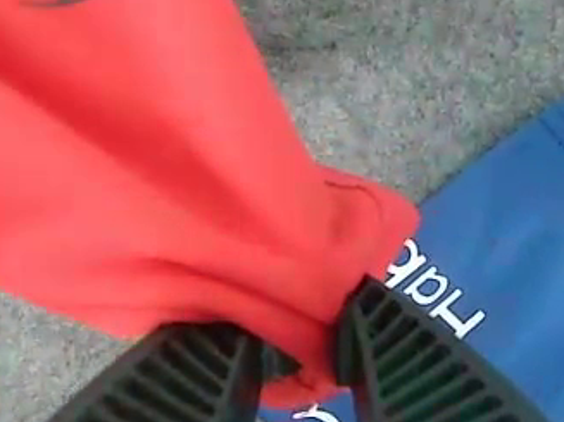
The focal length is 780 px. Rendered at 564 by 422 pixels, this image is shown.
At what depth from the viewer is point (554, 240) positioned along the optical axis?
0.26m

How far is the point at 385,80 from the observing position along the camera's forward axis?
0.27 meters

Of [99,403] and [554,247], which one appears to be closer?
[99,403]

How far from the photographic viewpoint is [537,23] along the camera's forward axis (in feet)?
0.90

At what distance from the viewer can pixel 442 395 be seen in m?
0.10

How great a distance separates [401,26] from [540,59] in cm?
5.5

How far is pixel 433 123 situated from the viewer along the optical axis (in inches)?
10.87

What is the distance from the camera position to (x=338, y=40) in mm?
266

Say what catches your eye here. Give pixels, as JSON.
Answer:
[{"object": "red shirt", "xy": [59, 123]}]

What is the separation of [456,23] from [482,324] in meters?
0.11

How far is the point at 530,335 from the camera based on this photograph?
0.27m

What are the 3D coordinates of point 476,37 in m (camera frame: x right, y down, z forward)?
(0.070, -0.063, 0.272)

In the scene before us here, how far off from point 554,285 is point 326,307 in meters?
0.16

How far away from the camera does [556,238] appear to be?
261 mm

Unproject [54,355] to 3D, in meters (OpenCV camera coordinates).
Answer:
(-0.076, 0.048, 0.277)
